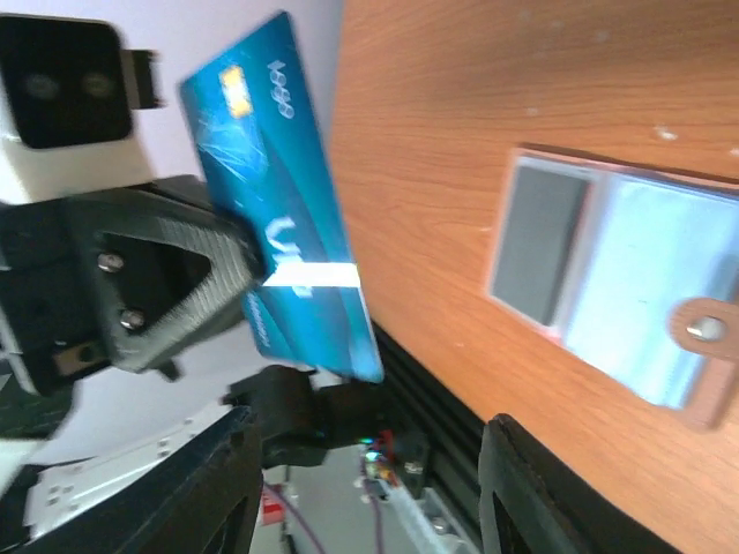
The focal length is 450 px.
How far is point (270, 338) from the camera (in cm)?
13.8
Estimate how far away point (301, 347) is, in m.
0.129
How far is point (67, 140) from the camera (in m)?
0.160
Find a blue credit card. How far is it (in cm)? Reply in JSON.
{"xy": [247, 100], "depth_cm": 11.1}
